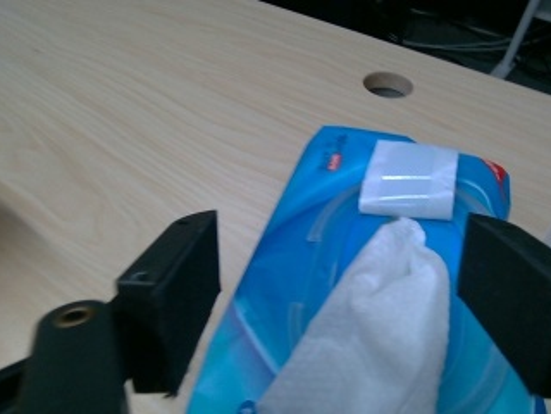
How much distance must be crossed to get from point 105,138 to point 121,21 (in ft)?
0.758

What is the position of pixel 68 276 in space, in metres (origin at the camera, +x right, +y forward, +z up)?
(-0.120, 0.226, -0.041)

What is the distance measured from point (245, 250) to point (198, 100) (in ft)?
0.569

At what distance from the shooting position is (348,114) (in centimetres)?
32.8

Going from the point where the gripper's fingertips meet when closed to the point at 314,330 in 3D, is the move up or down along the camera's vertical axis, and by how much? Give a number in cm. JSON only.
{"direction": "down", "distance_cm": 3.1}

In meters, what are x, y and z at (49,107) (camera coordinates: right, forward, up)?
(-0.198, 0.342, 0.087)

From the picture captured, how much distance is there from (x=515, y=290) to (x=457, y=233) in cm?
9.3

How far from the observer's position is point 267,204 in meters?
0.259

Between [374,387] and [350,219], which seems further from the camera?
[350,219]

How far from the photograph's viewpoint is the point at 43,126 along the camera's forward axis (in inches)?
12.73

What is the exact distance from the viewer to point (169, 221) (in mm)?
251

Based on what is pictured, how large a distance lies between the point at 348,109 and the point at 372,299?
0.254 meters

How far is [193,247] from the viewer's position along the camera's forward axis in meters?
0.080

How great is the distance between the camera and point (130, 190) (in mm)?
271

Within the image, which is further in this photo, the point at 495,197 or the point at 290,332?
the point at 495,197

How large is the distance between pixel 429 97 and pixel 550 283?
0.321m

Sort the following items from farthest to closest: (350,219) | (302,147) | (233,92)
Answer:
(233,92)
(302,147)
(350,219)

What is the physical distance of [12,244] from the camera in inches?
9.56

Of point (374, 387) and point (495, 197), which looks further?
point (495, 197)

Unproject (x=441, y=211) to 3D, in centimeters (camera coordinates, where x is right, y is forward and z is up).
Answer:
(7.3, 16.0, -0.2)

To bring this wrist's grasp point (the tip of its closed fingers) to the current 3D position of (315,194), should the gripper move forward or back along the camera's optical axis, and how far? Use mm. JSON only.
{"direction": "forward", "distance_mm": 64}

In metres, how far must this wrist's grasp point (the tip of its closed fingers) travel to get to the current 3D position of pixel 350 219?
0.056

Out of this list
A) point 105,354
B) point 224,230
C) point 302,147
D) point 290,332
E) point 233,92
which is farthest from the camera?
point 233,92

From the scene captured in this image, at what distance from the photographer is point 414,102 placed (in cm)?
33.9

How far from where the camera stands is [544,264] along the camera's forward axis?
0.218 feet

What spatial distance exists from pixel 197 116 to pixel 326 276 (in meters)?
0.226

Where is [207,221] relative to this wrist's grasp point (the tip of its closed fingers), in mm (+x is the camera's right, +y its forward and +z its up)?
(-33, -21, 3)
